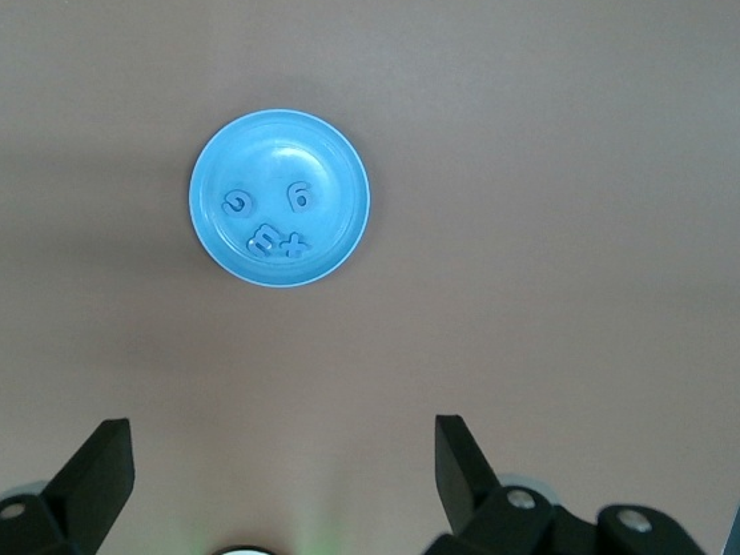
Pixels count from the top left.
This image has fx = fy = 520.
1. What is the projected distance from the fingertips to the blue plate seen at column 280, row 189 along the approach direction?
The blue plate seen at column 280, row 189 is 42.8 centimeters ahead.
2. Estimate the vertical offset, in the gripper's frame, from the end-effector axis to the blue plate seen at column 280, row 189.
It's 6.5 centimeters up in the gripper's frame.
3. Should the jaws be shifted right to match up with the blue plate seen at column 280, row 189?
no
